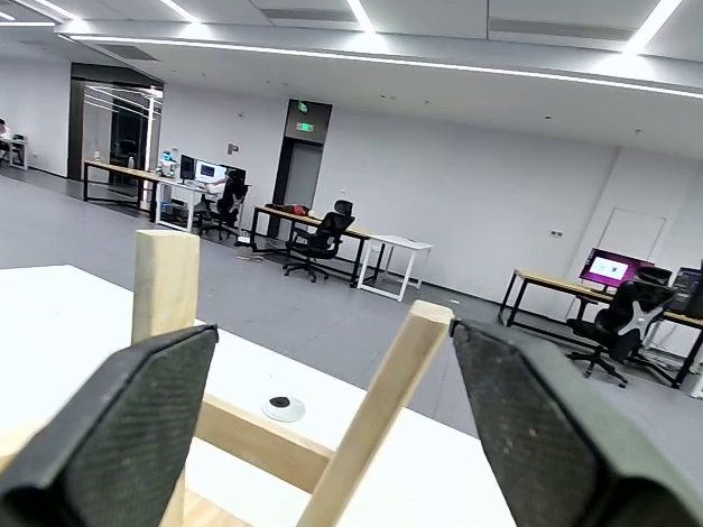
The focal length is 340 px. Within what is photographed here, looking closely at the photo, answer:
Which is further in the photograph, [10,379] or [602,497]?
[10,379]

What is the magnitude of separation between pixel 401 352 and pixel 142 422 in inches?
4.23

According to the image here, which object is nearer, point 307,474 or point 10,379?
point 307,474

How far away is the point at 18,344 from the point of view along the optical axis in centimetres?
41.5

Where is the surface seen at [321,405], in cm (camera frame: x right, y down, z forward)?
(-4.0, 18.7, 43.2)

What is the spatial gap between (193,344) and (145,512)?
3.5cm

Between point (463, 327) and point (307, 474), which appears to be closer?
point (463, 327)

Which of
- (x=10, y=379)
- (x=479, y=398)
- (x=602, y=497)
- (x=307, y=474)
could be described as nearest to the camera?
(x=602, y=497)

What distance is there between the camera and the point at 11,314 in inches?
18.82

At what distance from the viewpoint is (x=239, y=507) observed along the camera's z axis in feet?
0.87

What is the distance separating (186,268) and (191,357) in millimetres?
123

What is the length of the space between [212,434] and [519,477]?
19.4 cm

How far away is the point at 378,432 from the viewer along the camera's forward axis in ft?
0.49

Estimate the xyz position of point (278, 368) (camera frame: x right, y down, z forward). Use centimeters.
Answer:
(-11.1, 16.0, 50.1)

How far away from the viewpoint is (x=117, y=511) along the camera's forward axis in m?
0.05

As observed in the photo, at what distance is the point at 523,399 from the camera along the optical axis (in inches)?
2.55

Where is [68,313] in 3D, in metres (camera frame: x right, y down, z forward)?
(-0.441, 0.078, 0.517)

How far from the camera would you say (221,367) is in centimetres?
47.3

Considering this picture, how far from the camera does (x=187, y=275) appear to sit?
0.626ft

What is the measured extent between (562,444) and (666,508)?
0.050ft

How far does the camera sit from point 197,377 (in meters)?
0.08

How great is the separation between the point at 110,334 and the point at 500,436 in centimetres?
57.0

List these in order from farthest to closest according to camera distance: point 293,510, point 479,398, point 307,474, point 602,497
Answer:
point 293,510
point 307,474
point 479,398
point 602,497
